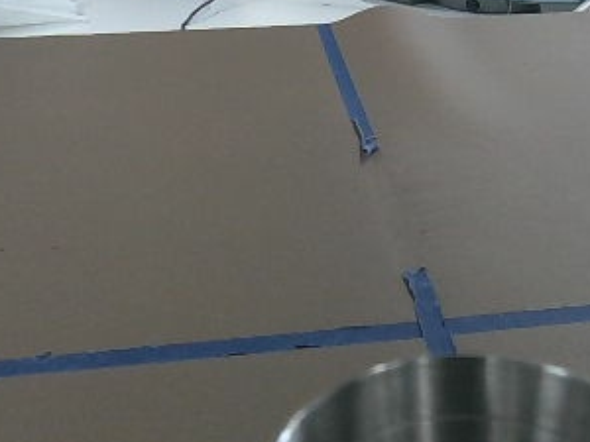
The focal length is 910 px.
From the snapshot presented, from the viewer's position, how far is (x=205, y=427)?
11.37 inches

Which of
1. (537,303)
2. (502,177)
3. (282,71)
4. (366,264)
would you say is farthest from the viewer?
(282,71)

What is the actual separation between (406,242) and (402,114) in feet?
0.474

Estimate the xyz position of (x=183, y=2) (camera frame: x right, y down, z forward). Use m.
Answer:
(-0.139, -0.275, 1.161)

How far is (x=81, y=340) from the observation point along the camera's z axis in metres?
0.334

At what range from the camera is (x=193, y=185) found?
44.3 cm

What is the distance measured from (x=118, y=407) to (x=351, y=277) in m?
0.105

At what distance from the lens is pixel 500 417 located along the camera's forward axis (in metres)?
0.118

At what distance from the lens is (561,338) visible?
1.040ft

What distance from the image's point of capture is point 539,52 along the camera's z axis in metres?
0.602

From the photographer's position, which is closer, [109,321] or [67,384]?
[67,384]

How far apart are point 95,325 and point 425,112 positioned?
245 millimetres

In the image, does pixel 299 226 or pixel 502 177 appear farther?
pixel 502 177

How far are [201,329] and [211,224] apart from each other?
8.1 centimetres

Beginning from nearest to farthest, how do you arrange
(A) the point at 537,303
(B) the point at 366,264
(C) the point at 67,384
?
(C) the point at 67,384 → (A) the point at 537,303 → (B) the point at 366,264

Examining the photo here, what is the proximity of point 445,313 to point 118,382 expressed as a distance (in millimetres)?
117

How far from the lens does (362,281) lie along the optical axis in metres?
0.358

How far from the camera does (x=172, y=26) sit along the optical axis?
3.521 ft

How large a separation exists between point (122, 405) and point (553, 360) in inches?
5.62

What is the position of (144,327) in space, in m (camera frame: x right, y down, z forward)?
(-0.054, 0.038, 0.339)

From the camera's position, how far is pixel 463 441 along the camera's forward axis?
12.0cm

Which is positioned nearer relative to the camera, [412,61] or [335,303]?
[335,303]

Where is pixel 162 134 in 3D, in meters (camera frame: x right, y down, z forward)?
(-0.071, -0.047, 0.502)
